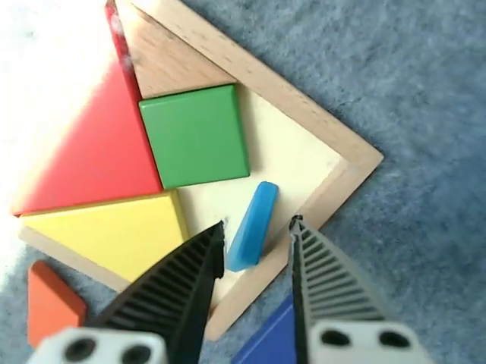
> Can you estimate how wide the green square at [194, 130] actually is? Roughly is fine. Tell me briefly.
Just about 4 cm.
> Seen from the camera, which is farther off, the green square at [194, 130] or the yellow triangle at [125, 235]? Tell me briefly.
My answer is the yellow triangle.
